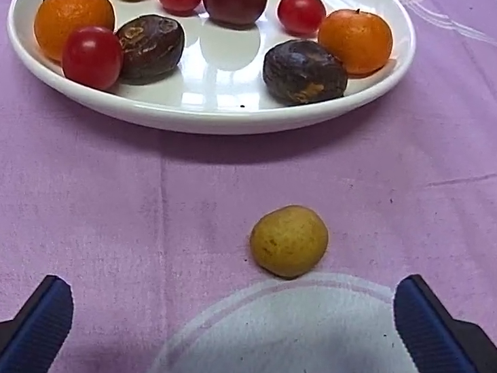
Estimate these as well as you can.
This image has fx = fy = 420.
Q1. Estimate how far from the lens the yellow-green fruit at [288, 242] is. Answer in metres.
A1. The distance from the camera to the yellow-green fruit at [288, 242] is 0.150 metres.

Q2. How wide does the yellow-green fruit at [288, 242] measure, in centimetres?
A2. The yellow-green fruit at [288, 242] is roughly 2.9 centimetres across.

